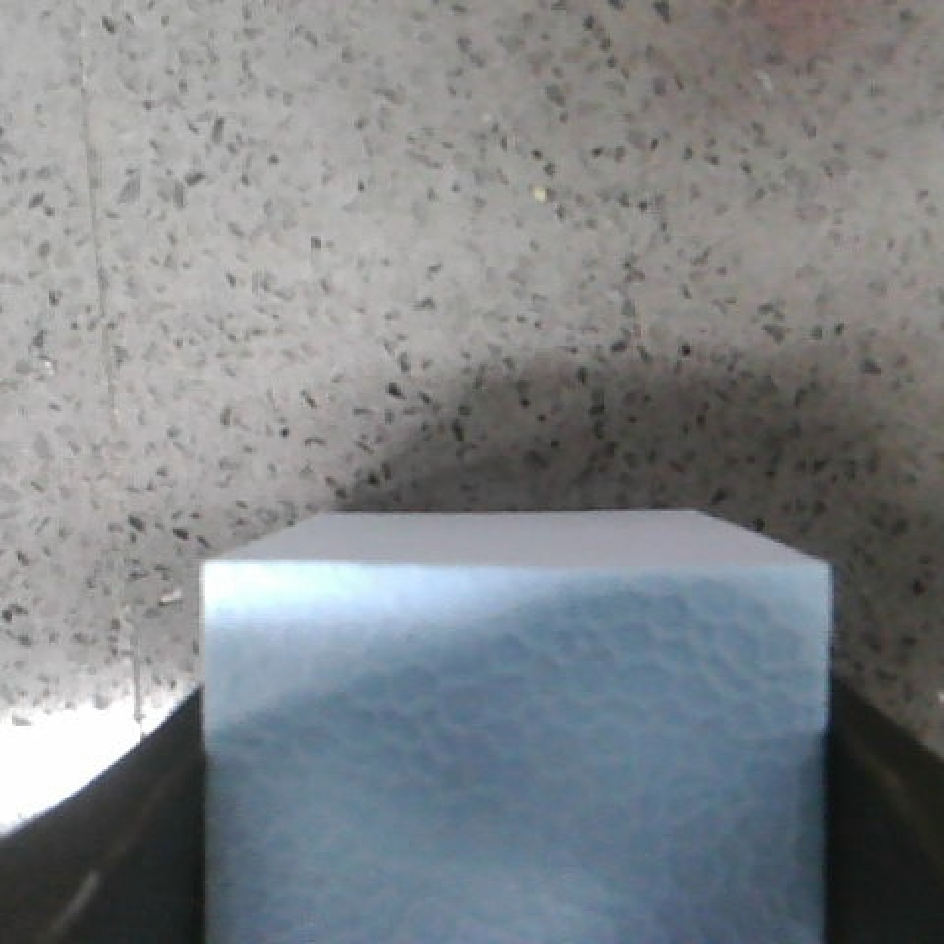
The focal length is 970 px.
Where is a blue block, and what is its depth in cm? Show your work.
Position in the image: (494, 728)
Edges: (205, 727), (825, 727)
Apparent size = 825 − 205 = 620 px
Physical size ≈ 5.9 cm
Depth = focal length × physical size ÷ apparent size = 970 × 5.9 ÷ 620 = 9.2 cm
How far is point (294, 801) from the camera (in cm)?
8.9
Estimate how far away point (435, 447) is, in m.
0.153
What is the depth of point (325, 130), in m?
0.151
